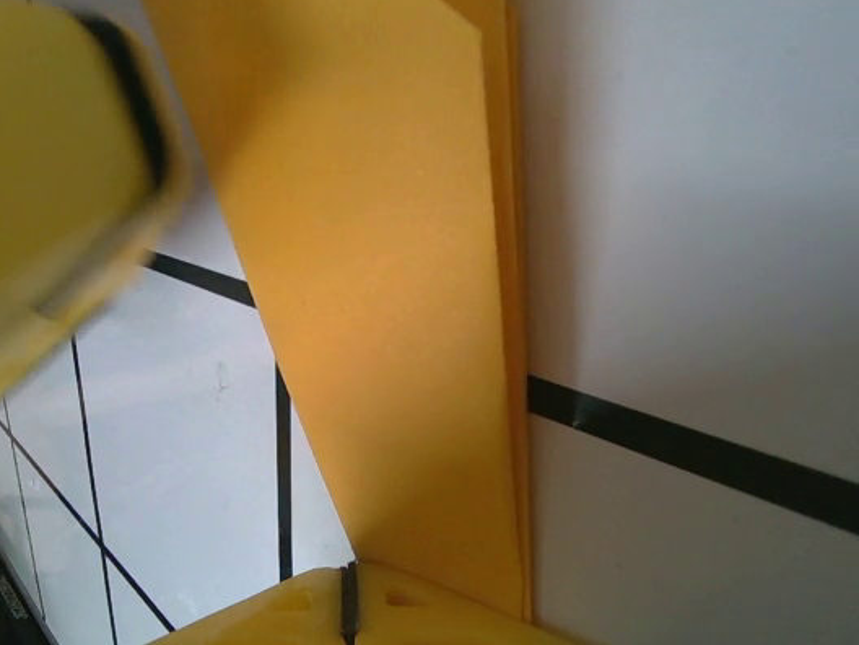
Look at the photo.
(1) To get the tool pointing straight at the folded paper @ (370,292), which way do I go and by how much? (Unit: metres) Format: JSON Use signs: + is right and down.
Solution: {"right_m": 0.00, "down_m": -0.05}
